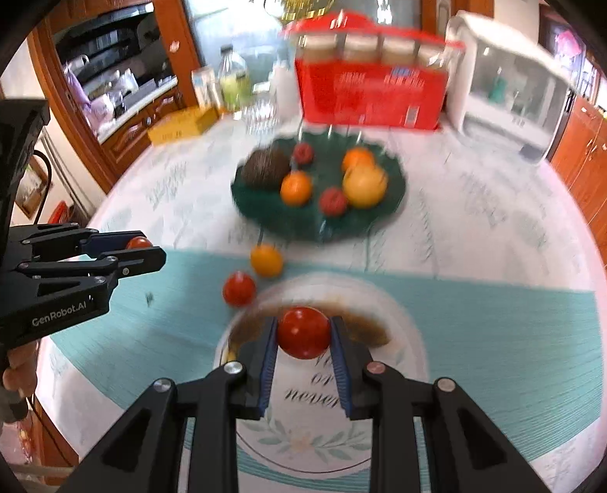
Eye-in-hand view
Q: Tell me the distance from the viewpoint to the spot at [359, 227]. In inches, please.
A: 9.9 in.
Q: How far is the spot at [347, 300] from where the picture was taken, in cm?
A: 22.8 cm.
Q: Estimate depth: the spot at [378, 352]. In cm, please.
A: 19.4 cm.
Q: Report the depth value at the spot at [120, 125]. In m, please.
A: 0.954 m.
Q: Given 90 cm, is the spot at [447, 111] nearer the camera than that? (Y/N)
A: Y.
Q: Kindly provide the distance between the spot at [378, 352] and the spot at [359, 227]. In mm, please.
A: 131 mm.
